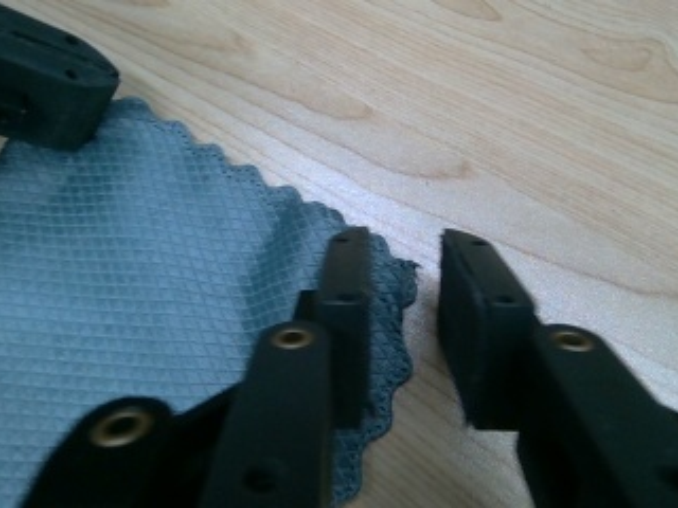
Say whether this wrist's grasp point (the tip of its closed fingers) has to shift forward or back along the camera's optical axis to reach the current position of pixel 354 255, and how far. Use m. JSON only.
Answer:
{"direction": "back", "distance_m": 0.026}

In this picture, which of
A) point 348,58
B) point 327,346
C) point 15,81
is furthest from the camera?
point 348,58

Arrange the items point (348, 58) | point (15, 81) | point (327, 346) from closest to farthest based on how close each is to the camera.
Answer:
point (327, 346)
point (15, 81)
point (348, 58)

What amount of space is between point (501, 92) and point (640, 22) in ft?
0.19

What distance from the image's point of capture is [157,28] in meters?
0.15

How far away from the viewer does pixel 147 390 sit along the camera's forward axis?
0.10m

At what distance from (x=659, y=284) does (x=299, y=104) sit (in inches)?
4.33

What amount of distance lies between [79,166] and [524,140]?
117mm

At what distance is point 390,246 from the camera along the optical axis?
11.9 cm

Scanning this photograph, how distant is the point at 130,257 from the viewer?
0.343ft

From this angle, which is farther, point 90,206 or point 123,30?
point 123,30

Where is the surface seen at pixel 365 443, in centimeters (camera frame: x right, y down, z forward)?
(0.6, 4.1, 9.8)

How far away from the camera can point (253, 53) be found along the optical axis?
147 mm

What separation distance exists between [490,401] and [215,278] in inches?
2.47

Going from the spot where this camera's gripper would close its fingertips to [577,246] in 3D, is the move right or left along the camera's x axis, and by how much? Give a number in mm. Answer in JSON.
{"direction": "right", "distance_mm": 46}

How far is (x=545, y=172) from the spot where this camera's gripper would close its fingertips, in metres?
0.05

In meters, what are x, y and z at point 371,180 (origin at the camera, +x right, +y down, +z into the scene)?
(0.009, -0.020, 0.127)

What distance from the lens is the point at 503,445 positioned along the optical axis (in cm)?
9.9

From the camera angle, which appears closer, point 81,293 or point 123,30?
point 81,293

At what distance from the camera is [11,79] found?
91mm

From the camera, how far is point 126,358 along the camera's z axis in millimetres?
97

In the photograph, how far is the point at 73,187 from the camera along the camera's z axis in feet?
0.37

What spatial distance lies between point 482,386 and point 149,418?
48 mm

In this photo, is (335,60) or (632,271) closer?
(632,271)

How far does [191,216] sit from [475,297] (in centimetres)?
6.8

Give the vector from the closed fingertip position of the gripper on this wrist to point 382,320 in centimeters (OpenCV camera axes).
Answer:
(-0.7, 0.6, -1.4)

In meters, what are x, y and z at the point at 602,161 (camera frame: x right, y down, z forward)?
(0.075, -0.026, 0.125)
